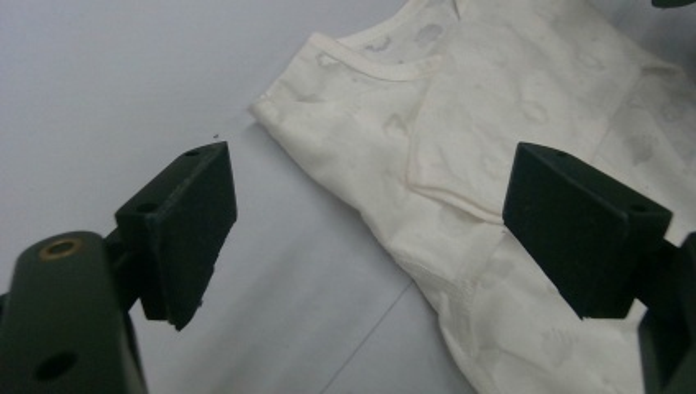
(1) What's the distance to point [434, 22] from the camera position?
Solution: It's 22.1 cm away.
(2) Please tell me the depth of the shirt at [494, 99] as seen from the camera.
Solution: Estimated at 19.6 cm.
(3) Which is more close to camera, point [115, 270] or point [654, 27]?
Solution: It looks like point [115, 270] is nearer.
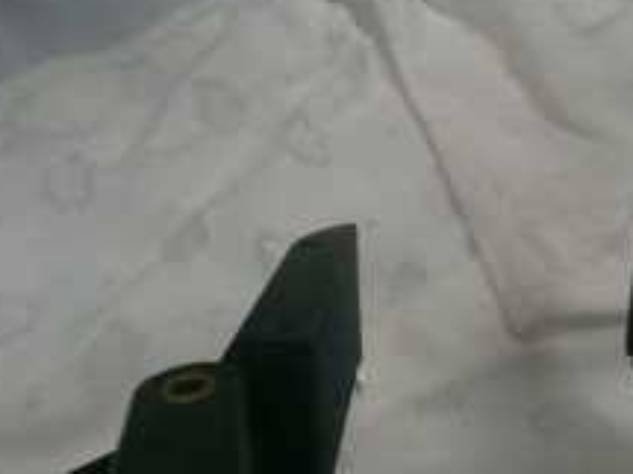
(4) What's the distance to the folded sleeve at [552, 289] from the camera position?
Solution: It's 13.4 cm away.
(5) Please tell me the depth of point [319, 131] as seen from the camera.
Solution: Estimated at 17.5 cm.
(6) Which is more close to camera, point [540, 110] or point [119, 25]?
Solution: It looks like point [540, 110] is nearer.
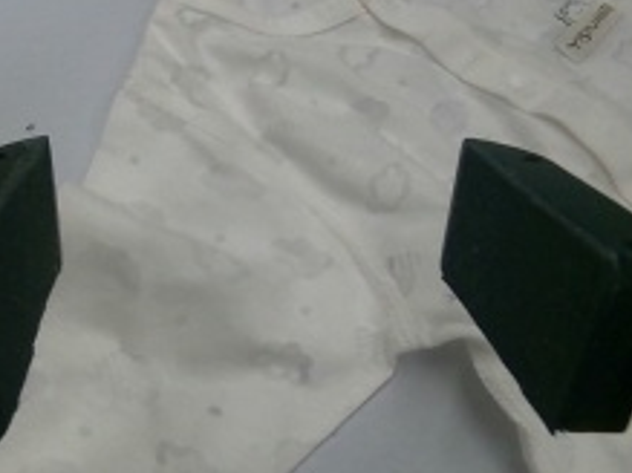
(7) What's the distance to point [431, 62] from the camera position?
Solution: It's 25.8 cm away.
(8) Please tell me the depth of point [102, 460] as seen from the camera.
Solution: Estimated at 16.6 cm.
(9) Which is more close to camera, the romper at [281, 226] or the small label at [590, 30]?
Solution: It looks like the romper is nearer.
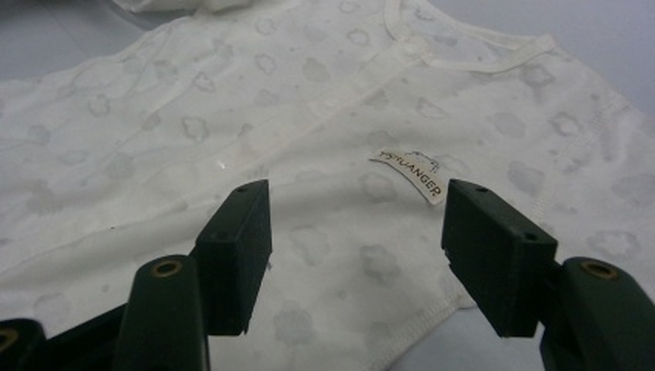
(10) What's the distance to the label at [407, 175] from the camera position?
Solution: It's 15.4 cm away.
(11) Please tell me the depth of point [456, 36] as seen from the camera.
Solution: Estimated at 21.9 cm.
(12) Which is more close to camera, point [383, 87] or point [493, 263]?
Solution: It looks like point [493, 263] is nearer.
